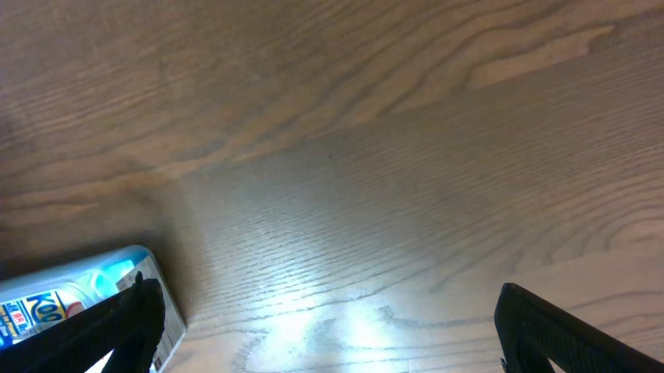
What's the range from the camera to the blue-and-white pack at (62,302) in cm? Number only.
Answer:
31.3
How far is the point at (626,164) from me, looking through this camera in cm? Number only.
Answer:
29.2
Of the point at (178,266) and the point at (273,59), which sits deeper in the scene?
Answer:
point at (178,266)
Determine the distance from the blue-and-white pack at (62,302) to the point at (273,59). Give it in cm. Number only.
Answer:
29.9
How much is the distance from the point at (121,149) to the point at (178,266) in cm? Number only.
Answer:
12.6
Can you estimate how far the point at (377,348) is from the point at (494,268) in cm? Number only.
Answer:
14.3
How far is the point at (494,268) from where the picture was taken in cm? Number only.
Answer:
32.1
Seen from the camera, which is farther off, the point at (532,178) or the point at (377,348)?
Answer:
point at (377,348)
